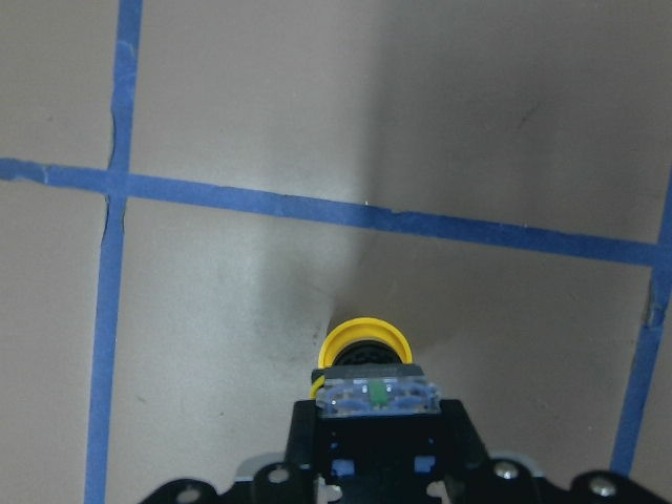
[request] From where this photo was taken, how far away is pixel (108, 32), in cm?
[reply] 20.8 centimetres.
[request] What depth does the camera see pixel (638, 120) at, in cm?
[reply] 21.1 centimetres.
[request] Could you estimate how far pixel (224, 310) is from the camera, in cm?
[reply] 22.5 centimetres.
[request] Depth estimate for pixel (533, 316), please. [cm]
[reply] 22.4 centimetres.
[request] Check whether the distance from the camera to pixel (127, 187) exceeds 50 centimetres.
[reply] Nope.
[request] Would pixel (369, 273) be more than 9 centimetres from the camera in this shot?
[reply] Yep.
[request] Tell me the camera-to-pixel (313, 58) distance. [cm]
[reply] 20.9 centimetres.
